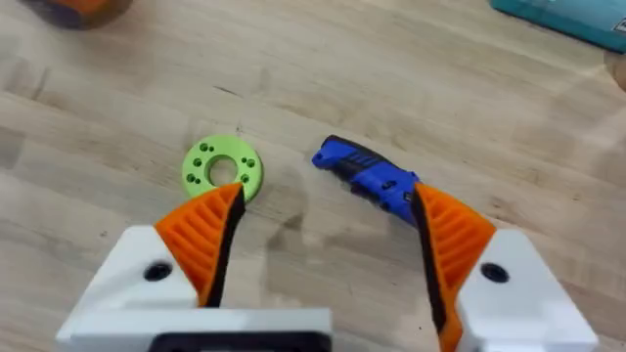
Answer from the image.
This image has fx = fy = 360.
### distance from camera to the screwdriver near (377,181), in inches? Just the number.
15.9

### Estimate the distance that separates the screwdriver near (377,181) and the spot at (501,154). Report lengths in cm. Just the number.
18.3

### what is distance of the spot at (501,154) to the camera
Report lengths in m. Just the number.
0.461

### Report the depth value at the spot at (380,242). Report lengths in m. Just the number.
0.430

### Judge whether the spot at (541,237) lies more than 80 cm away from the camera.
nope

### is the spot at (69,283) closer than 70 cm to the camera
yep

